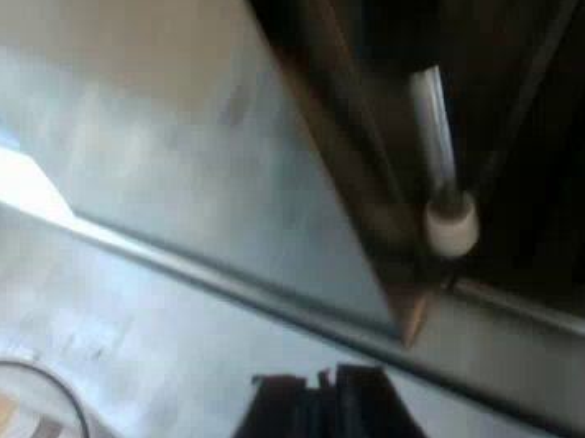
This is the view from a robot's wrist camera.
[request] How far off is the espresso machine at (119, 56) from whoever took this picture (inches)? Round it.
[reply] 8 in
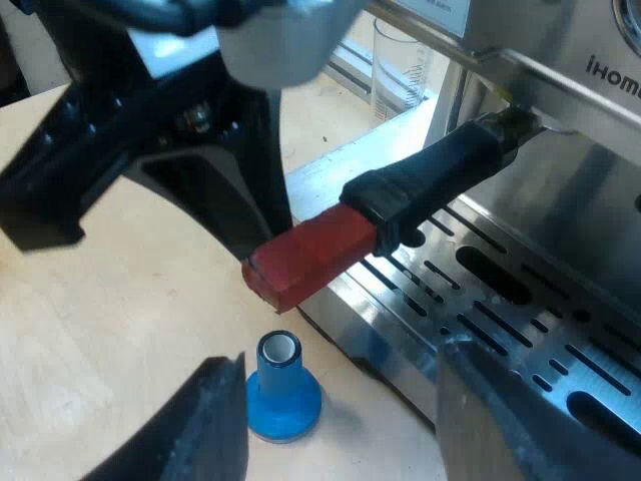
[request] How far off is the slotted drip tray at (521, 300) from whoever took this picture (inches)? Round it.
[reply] 15 in
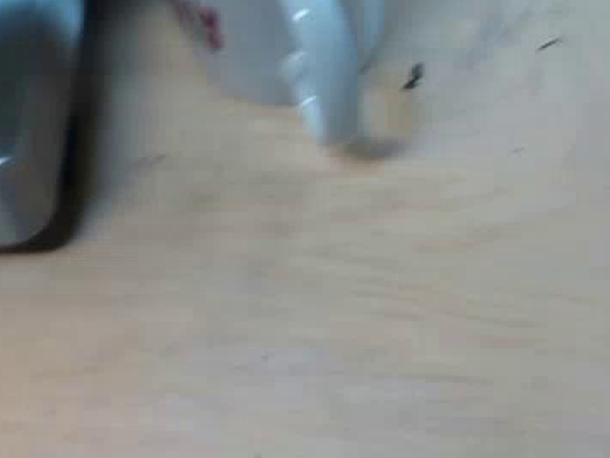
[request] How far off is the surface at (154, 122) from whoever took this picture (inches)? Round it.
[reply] 17 in
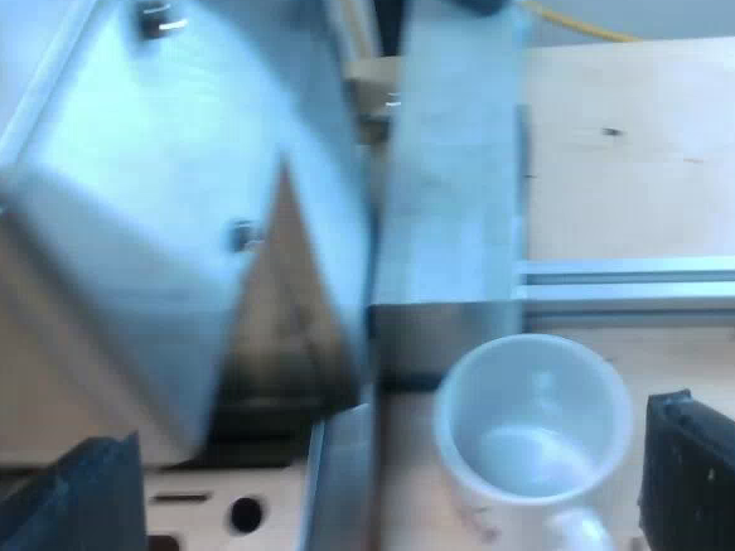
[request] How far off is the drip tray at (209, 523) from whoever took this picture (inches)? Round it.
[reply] 15 in
